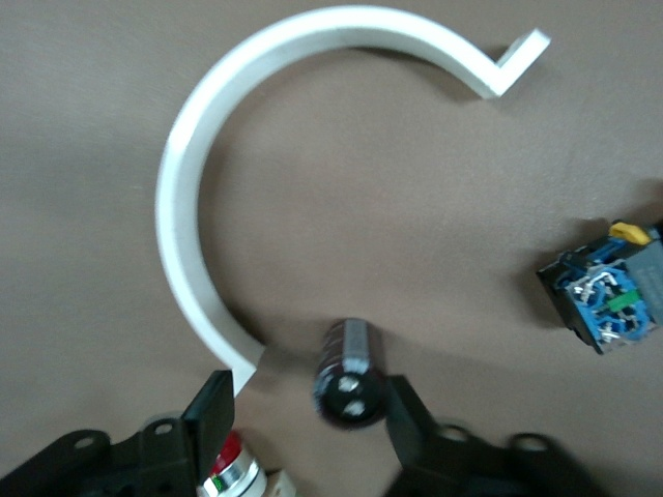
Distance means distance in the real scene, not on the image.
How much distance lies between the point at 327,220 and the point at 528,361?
0.384 feet

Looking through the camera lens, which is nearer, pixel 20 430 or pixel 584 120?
pixel 584 120

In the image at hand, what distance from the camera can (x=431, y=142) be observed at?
6.86 inches

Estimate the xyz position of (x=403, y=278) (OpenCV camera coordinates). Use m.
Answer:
(0.032, 0.012, 0.186)

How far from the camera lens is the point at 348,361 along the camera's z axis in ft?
0.474

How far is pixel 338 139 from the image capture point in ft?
0.576

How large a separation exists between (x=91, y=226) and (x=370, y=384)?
14.8 centimetres

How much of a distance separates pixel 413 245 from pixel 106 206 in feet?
0.473

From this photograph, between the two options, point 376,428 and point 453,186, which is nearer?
point 453,186

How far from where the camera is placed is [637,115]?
0.168 m

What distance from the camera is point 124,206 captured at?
7.32 inches

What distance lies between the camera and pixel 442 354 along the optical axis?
191mm

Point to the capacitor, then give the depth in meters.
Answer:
(350, 371), 0.143 meters

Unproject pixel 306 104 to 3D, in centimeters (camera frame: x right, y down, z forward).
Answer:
(-1.2, -6.4, 17.3)

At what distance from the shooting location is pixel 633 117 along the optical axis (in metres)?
0.169

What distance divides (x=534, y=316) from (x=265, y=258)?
0.419 feet

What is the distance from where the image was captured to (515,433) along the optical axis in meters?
0.197

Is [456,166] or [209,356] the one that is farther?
[209,356]
